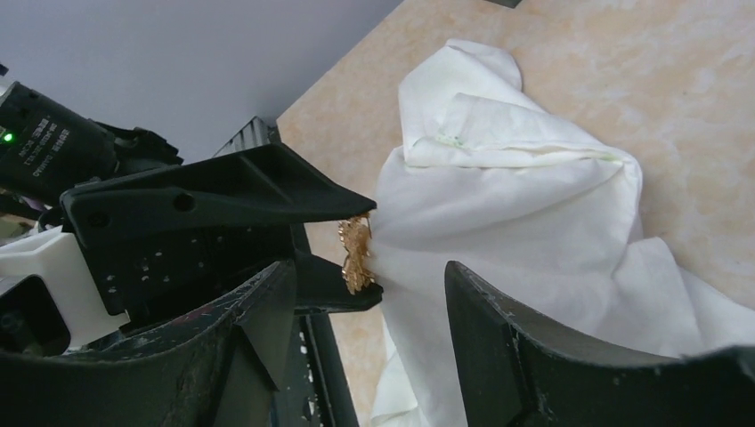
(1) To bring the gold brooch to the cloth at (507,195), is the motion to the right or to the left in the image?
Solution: right
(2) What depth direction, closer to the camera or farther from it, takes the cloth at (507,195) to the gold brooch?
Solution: closer
